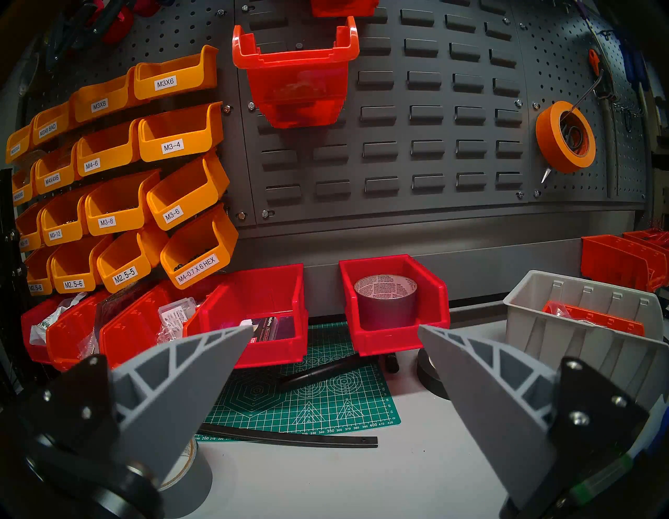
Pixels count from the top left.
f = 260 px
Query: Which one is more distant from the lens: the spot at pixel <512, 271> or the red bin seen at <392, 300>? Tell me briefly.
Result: The spot at pixel <512, 271>.
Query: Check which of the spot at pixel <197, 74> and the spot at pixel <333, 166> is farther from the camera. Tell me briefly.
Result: The spot at pixel <333, 166>, I'd say.
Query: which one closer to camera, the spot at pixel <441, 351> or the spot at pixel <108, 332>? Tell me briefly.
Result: Going with the spot at pixel <441, 351>.
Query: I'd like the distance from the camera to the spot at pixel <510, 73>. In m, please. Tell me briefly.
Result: About 0.341 metres.
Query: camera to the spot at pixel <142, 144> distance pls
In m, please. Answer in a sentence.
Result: I'd estimate 0.261 metres.
